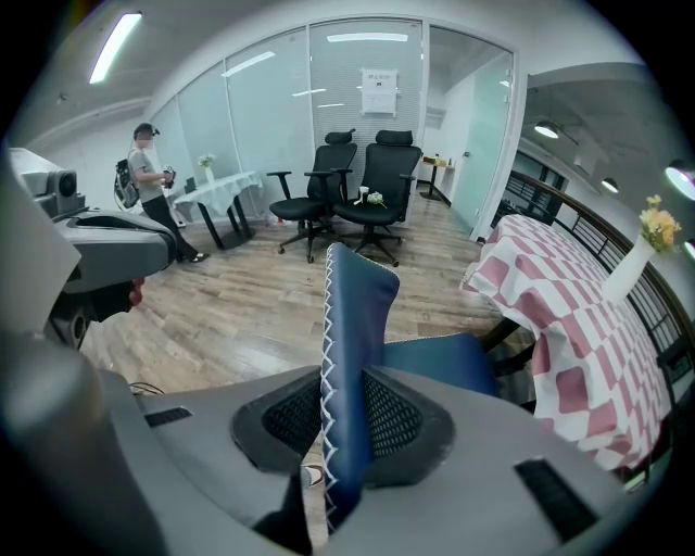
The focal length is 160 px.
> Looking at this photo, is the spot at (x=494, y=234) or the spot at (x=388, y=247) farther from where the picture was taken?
spot at (x=388, y=247)
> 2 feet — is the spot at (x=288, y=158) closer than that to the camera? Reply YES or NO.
NO
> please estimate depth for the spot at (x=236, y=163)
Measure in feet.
5.4
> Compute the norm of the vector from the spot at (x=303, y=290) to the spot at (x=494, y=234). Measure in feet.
3.9
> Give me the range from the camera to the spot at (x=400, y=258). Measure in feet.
4.9
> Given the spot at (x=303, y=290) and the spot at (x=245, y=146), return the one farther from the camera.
spot at (x=245, y=146)
